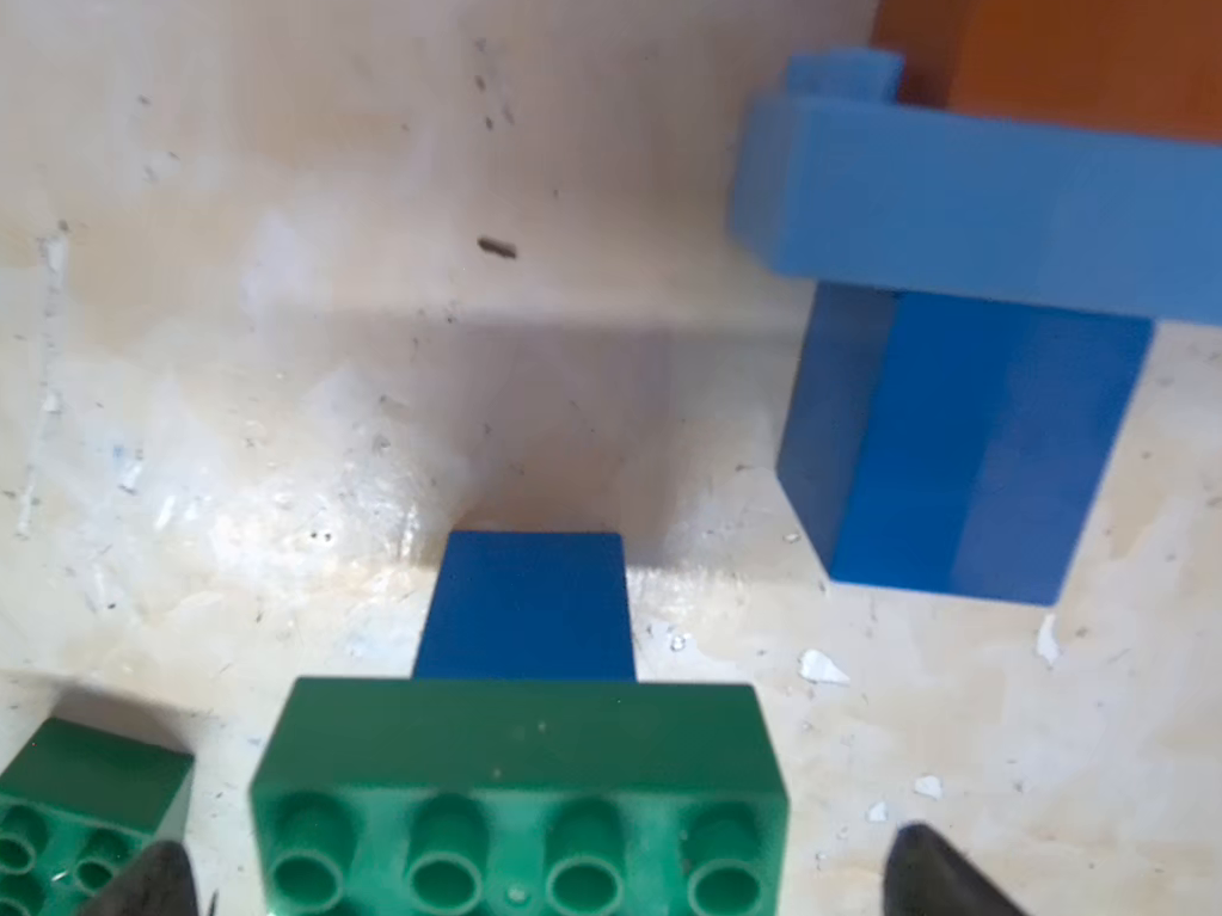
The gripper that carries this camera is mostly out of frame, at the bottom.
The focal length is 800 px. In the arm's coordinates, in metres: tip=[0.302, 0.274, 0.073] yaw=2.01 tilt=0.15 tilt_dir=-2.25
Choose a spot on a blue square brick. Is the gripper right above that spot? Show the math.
Blue square brick: at (523, 600)
Where the gripper would land: (541, 877)
Error right in the picture: about -0.006 m
Error up in the picture: about 0.011 m
Picture right, in the arm's axes = (cos(yaw), sin(yaw)) = (cos(2.01), sin(2.01)) = (-0.425, 0.905)
Picture up, in the arm's axes = (-sin(yaw), cos(yaw)) = (-0.905, -0.425)
Move = error right * picture right + error up * picture up = -0.006 * (-0.425, 0.905) + 0.011 * (-0.905, -0.425) = (-0.007, -0.010) m
Goal = tip + move = (0.302, 0.274) + (-0.007, -0.010) = (0.295, 0.264) m
Length of the move = sqrt((-0.007)^2 + (-0.010)^2) = 0.012 m
Lined up (within 0.02 m)? 0.012 < 0.02, so yes
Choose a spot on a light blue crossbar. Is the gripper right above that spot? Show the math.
Light blue crossbar: at (1043, 241)
Where the gripper would land: (541, 877)
Error right in the picture: about 0.058 m
Error up in the picture: about 0.067 m
Picture right, in the arm's axes = (cos(yaw), sin(yaw)) = (cos(2.01), sin(2.01)) = (-0.425, 0.905)
Picture up, in the arm's axes = (-sin(yaw), cos(yaw)) = (-0.905, -0.425)
Move = error right * picture right + error up * picture up = 0.058 * (-0.425, 0.905) + 0.067 * (-0.905, -0.425) = (-0.085, 0.024) m
Goal = tip + move = (0.302, 0.274) + (-0.085, 0.024) = (0.217, 0.298) m
Length of the move = sqrt((-0.085)^2 + 0.024^2) = 0.088 m
Lined up (within 0.02 m)? 0.088 >= 0.02, so no
